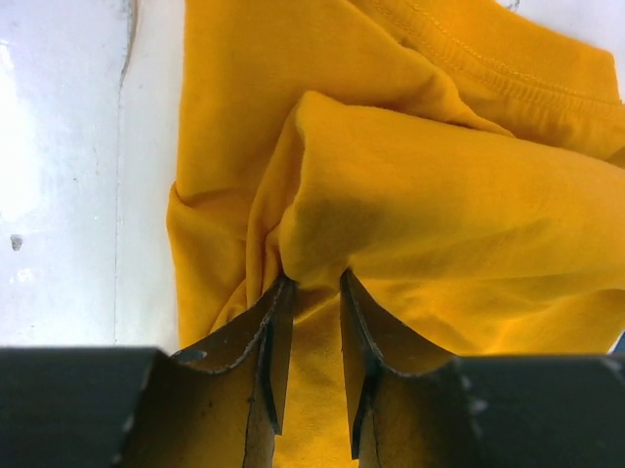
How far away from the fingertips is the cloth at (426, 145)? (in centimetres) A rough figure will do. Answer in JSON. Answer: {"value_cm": 7}
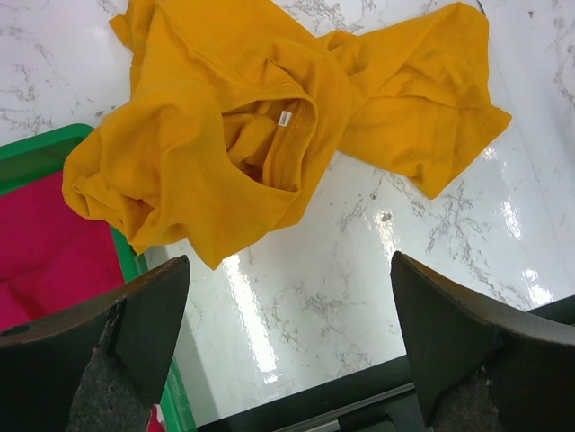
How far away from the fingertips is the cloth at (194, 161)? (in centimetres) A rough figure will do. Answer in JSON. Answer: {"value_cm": 10}
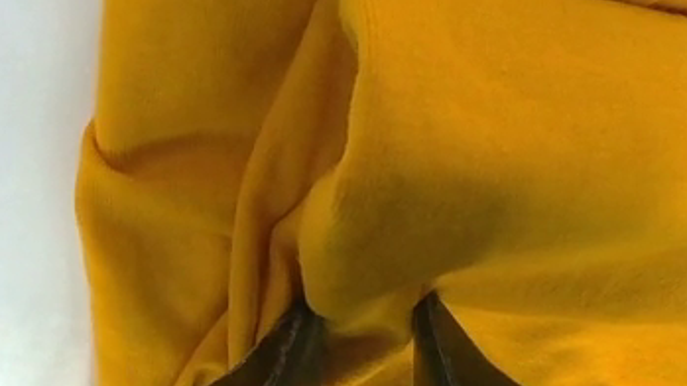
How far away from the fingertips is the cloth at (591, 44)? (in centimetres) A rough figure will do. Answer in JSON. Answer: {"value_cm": 7}
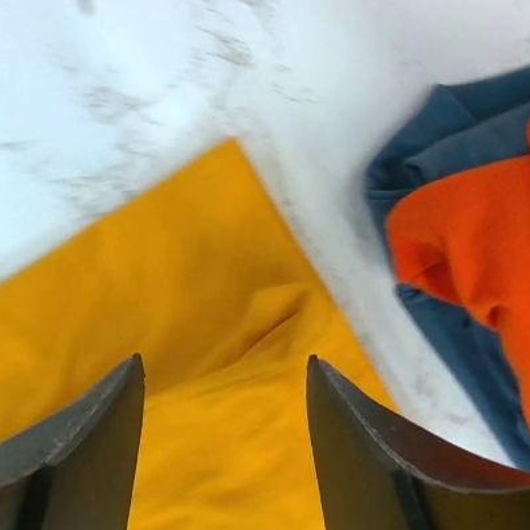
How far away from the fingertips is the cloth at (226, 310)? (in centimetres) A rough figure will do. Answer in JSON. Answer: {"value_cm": 10}
